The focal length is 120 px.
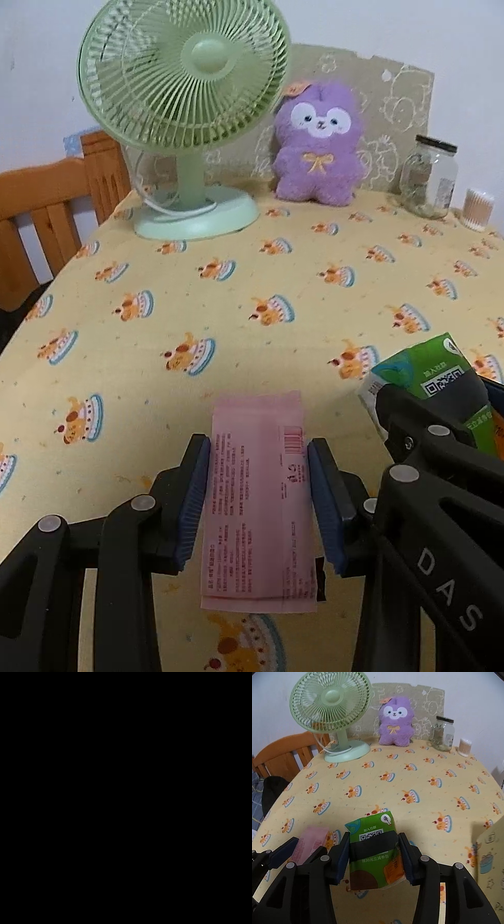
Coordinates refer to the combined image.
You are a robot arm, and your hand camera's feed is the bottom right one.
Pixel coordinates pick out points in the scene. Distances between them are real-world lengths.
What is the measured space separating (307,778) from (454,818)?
38.4 centimetres

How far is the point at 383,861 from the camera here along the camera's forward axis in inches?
3.49

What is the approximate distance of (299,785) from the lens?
293 mm

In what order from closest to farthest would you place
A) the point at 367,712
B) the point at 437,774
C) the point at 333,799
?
the point at 333,799
the point at 437,774
the point at 367,712

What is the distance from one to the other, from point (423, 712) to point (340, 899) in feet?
2.09

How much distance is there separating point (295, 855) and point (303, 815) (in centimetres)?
12.2

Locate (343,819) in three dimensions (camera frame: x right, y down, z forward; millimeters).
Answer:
(-60, 38, 200)

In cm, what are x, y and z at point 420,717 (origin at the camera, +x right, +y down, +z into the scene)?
(18.8, -36.1, 41.8)

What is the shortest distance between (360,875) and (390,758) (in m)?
0.33

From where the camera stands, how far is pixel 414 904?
3.86 inches

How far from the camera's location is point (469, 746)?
0.34m

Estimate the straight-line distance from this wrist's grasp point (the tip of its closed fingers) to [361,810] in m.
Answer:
0.09

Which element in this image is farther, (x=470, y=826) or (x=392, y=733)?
(x=392, y=733)

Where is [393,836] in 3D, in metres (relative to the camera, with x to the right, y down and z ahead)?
(0.014, 0.035, 0.103)

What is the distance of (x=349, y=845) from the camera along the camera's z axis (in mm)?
104

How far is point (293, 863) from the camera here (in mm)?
60

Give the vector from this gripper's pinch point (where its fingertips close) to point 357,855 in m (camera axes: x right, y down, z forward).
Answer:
(-0.016, 0.006, -0.031)

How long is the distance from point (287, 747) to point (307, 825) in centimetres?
66.3

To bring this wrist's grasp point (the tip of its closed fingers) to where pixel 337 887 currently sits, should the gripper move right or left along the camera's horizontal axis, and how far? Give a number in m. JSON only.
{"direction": "left", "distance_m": 0.051}

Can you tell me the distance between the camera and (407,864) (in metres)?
0.08

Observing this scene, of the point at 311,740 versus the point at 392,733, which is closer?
the point at 392,733

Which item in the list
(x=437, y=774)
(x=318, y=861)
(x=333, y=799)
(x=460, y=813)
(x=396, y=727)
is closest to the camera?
(x=318, y=861)

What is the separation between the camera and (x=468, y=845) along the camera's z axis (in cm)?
14.3

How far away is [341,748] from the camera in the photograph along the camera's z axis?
0.38m

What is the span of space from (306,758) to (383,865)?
28.71 inches

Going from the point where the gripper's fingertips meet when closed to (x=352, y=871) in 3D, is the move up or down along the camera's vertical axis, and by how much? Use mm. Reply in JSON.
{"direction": "down", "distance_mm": 19}

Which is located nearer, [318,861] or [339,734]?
[318,861]
